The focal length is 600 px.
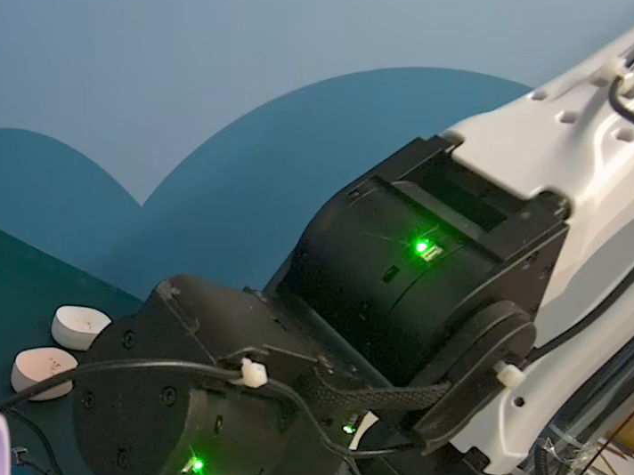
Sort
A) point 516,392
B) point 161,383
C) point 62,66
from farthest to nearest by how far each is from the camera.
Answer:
point 62,66, point 516,392, point 161,383

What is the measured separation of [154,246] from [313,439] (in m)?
0.554

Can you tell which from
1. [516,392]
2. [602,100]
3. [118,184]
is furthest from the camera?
[118,184]

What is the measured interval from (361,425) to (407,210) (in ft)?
0.262

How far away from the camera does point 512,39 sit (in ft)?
2.192

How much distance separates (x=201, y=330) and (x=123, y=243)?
557 millimetres

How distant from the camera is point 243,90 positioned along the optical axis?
2.194 ft

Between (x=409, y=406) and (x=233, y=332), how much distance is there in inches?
2.78

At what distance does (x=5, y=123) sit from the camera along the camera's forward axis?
0.663 m

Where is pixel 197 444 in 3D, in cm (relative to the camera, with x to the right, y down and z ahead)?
(-3.5, 6.0, 18.0)

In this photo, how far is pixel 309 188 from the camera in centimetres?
70.4

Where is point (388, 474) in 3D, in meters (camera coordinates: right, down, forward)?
(0.048, 0.152, 0.431)

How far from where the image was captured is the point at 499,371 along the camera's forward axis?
0.244 metres

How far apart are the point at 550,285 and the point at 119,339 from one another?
16.1 cm

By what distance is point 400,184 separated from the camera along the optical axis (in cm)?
27.1

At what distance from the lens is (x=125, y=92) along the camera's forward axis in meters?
0.663

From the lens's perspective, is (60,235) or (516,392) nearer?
(516,392)

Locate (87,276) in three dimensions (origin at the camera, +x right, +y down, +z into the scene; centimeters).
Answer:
(-25.6, 3.7, 65.7)

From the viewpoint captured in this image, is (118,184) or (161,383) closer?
(161,383)

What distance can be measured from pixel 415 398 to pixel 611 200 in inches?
4.06

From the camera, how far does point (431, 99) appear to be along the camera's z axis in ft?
2.235

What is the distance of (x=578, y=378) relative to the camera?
1.402 ft

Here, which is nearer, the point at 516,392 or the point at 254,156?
the point at 516,392
